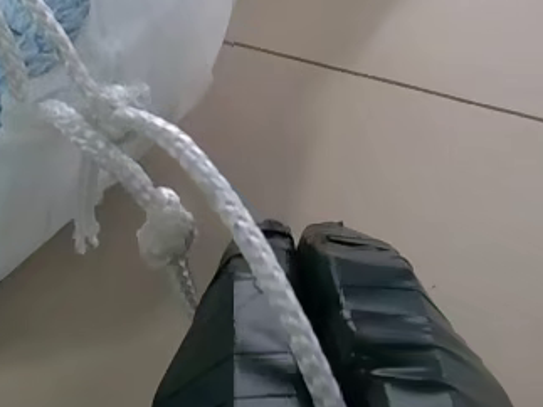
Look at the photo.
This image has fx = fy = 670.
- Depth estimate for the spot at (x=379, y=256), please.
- Estimated at 79mm.
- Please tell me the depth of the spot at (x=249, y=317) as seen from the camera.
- Roughly 67mm.
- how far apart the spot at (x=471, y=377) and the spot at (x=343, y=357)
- approx 12mm
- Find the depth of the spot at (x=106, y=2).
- It's 108mm away.
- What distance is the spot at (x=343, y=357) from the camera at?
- It's about 65mm away.
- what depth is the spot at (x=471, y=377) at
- Close to 62mm.
